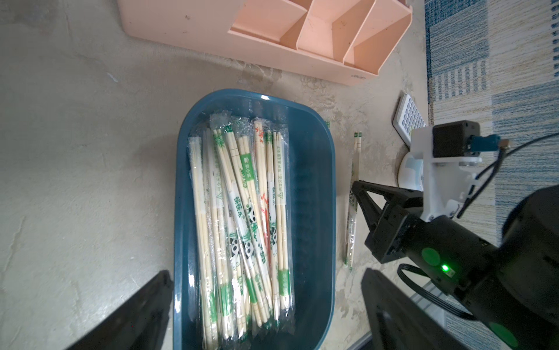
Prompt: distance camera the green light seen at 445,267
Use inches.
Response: 7.2 inches.

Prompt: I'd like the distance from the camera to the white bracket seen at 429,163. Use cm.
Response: 19.9 centimeters.

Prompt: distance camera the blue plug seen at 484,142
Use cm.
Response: 18.2 centimeters.

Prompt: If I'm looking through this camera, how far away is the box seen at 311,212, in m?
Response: 0.241 meters.

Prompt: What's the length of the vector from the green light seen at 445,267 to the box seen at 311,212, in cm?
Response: 13.2 centimeters.

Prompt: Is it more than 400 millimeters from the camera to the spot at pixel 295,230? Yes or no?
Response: No.

